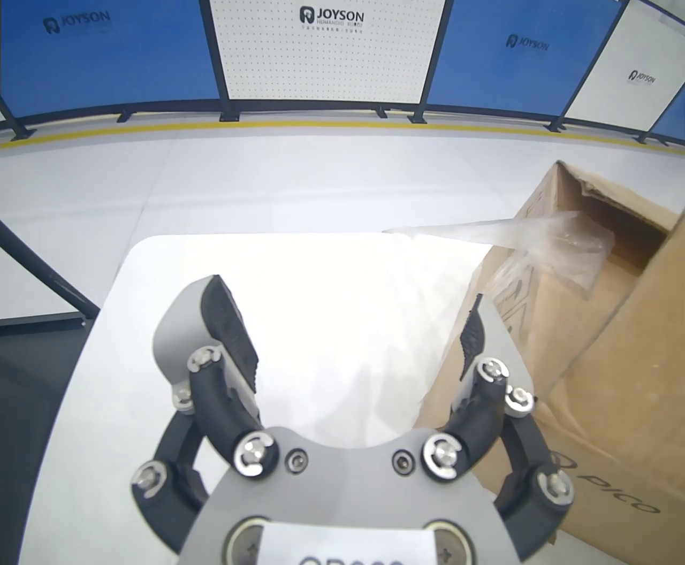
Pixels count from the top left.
1. Tell me the distance between the camera and the spot at (x=517, y=87).
1.98 metres.
2. between the spot at (x=166, y=363) and the spot at (x=550, y=137) which is further from camera
The spot at (x=550, y=137).
3. Going by depth from the camera, is the spot at (x=359, y=124) the nearer one relative to the spot at (x=325, y=16)? True or false?
False.
4. What distance separates the spot at (x=166, y=363) from the spot at (x=517, y=87)?
2.89 metres.
5. In terms of distance to the camera, which is greater: the spot at (x=441, y=127) or the spot at (x=170, y=31)?
The spot at (x=441, y=127).
6. Could you tell me how far apart the spot at (x=170, y=31) and the spot at (x=550, y=137) really are?
2.95 metres.
7. Work out how far the spot at (x=325, y=16) is from the spot at (x=359, y=124).
0.67 metres.
